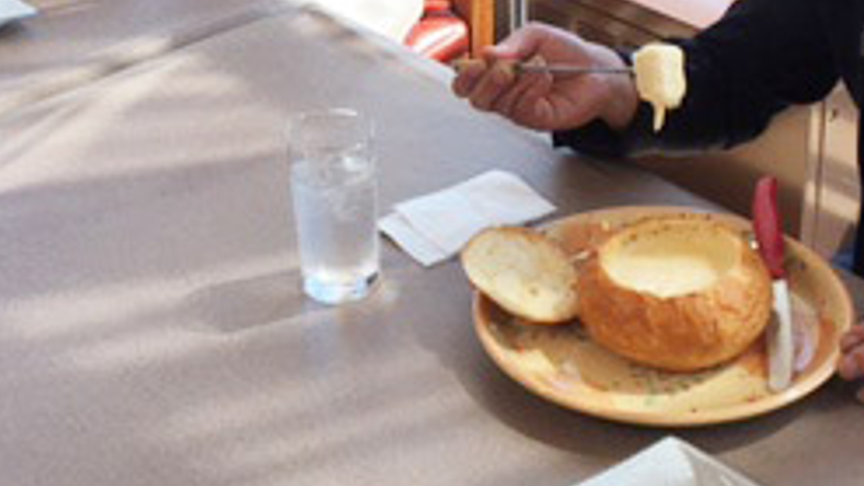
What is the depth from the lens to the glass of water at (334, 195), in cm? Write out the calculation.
Edges: (328, 109), (341, 305)
Real span across the line of sight ≈ 14.8 cm
Span in pixels = √((341 - 328)² + (305 - 109)²) = 196 px
Focal length ≈ 1690 px
Distance = focal length · real span / span in pixels = 1690 · 14.8 / 196 = 127.6 cm
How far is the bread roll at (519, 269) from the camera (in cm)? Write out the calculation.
Edges: (464, 274), (577, 274)
Real span across the line of sight ≈ 8.4 cm
Span in pixels = 577 - 464 = 113 px
Distance = focal length · real span / span in pixels = 1690 · 8.4 / 113 = 125.6 cm
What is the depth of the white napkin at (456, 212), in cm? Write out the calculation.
Edges: (388, 241), (535, 190)
Real span across the line of sight ≈ 12.6 cm
Span in pixels = √((535 - 388)² + (241 - 190)²) = 156 px
Distance = focal length · real span / span in pixels = 1690 · 12.6 / 156 = 136.5 cm
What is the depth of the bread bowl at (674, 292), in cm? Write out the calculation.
Edges: (576, 290), (771, 290)
Real span across the line of sight ≈ 13.4 cm
Span in pixels = 771 - 576 = 195 px
Distance = focal length · real span / span in pixels = 1690 · 13.4 / 195 = 116.1 cm
